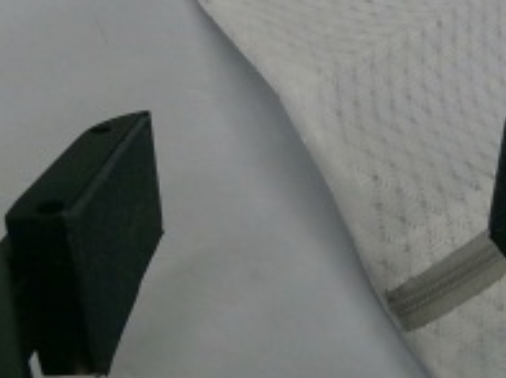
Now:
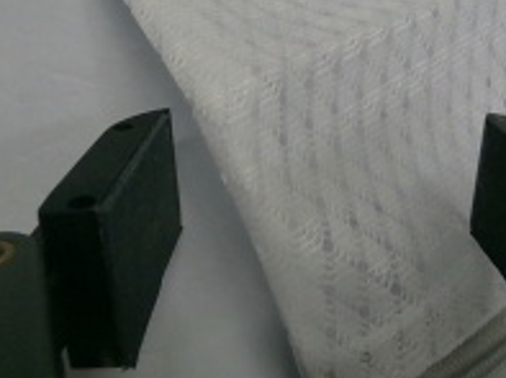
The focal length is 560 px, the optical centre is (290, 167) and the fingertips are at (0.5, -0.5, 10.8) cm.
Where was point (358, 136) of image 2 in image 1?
[391, 111]
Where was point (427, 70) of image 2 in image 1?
[438, 63]
